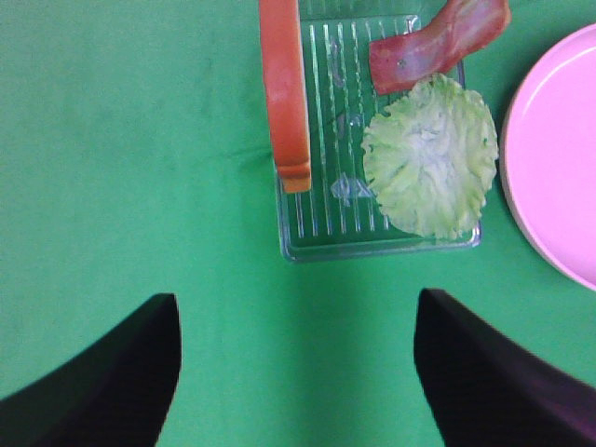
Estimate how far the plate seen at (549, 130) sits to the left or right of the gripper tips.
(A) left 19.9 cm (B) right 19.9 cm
B
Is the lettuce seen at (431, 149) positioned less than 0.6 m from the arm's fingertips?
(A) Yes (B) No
A
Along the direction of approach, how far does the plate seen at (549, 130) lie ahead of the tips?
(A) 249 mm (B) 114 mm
A
